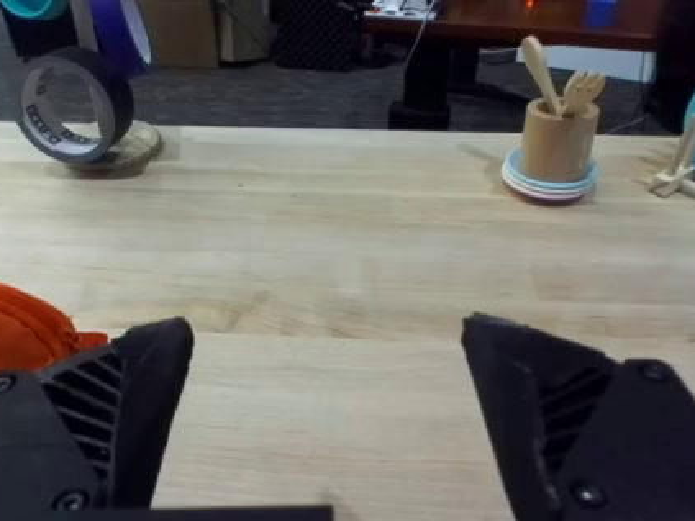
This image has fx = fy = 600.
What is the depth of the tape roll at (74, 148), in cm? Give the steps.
Real size ≈ 9.7 cm
Edge pixels: (76, 48), (76, 161)
Size in pixels = 161 - 48 = 113 px
Distance from the camera = focal length · real size / size in pixels = 600 · 9.7 / 113 = 51.5 cm
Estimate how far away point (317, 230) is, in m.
0.499
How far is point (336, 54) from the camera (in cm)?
309.2
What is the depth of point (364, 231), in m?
0.496
